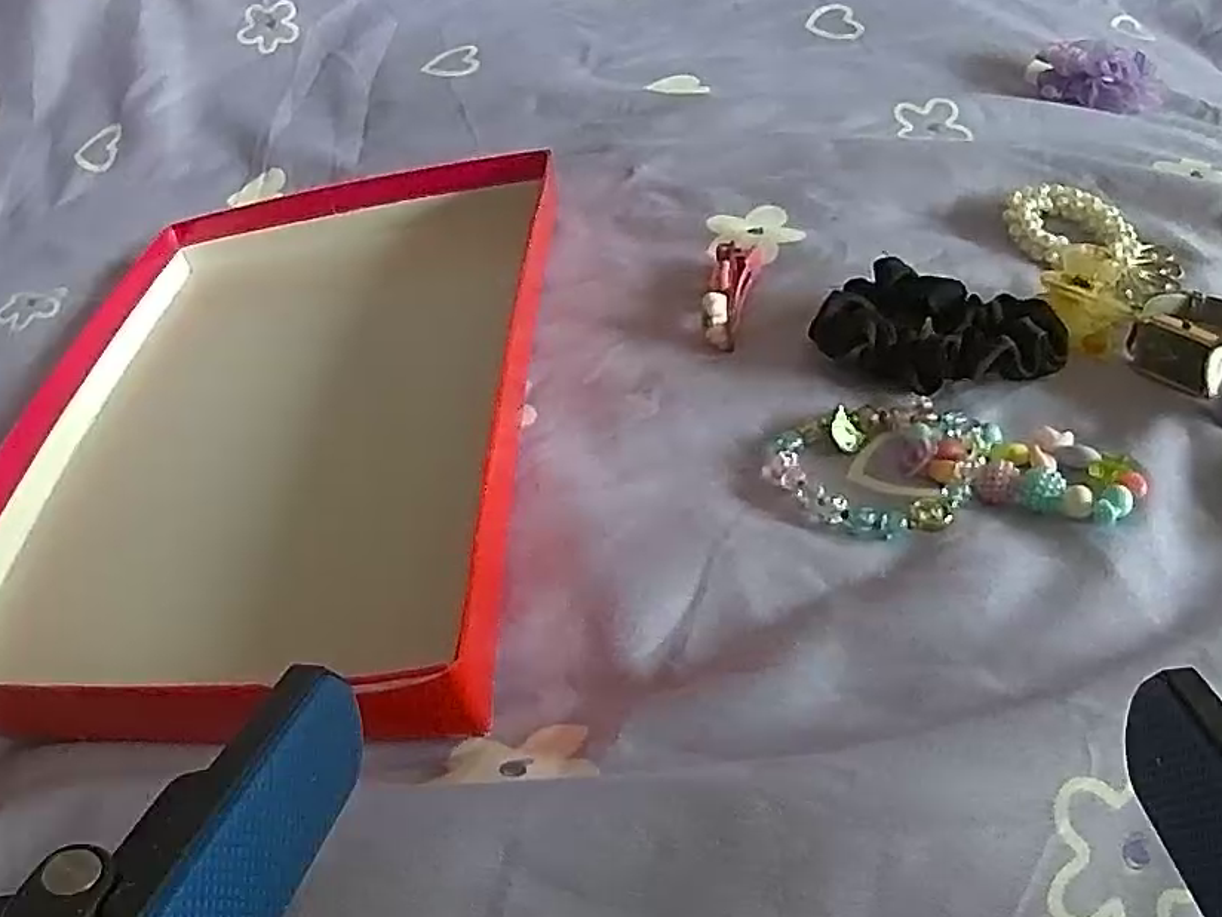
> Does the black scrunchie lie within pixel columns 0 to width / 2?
no
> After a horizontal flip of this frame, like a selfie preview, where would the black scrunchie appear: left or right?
left
